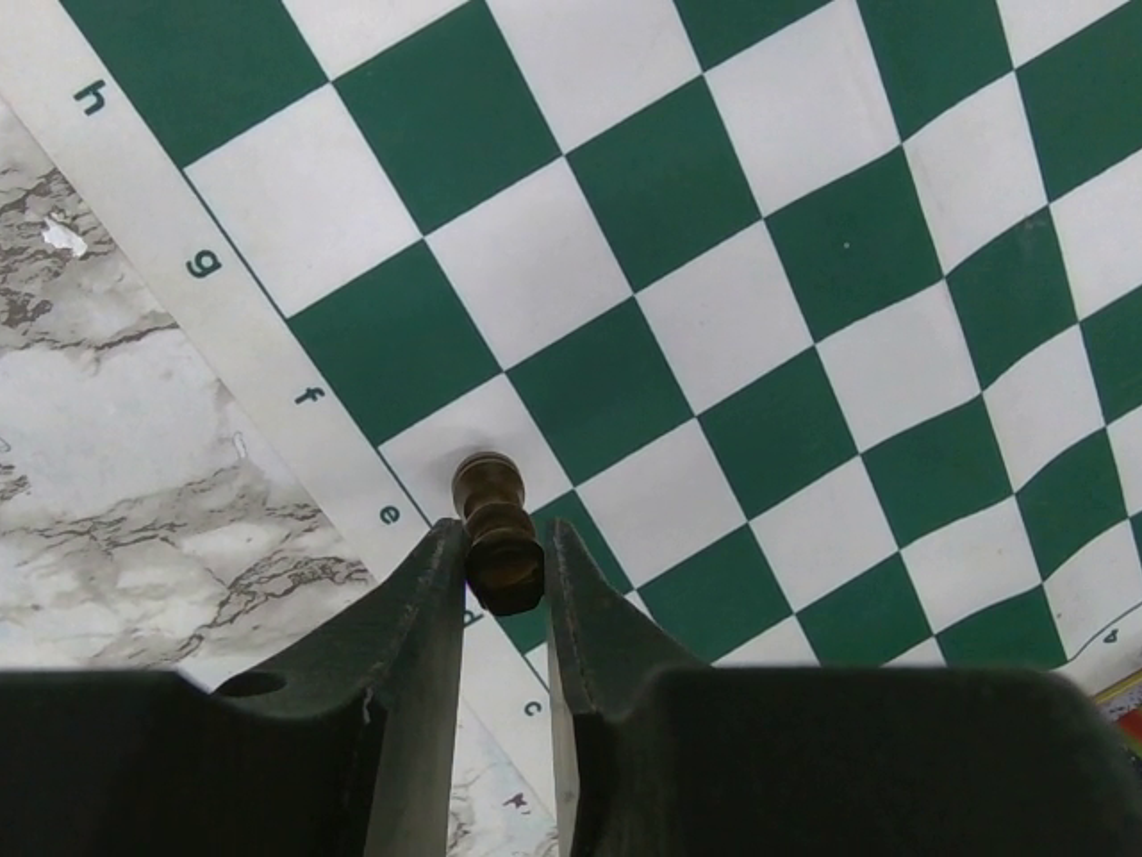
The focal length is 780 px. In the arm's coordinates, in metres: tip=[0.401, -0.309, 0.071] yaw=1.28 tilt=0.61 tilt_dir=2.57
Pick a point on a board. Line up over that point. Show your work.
Board: pixel (789, 259)
Where the gripper would land: (505, 535)
Error right in the picture ≈ 0.080 m
Error up in the picture ≈ 0.049 m
Picture right, in the arm's axes = (cos(yaw), sin(yaw)) = (cos(1.28), sin(1.28)) = (0.287, 0.958)
Picture up, in the arm's axes = (-sin(yaw), cos(yaw)) = (-0.958, 0.287)
Move = error right * picture right + error up * picture up = 0.080 * (0.287, 0.958) + 0.049 * (-0.958, 0.287) = (-0.024, 0.091) m
Goal = tip + move = (0.401, -0.309) + (-0.024, 0.091) = (0.377, -0.218) m
Length of the move = sqrt((-0.024)^2 + 0.091^2) = 0.094 m
Already lined up (within 0.02 m)? 0.094 >= 0.02, so no
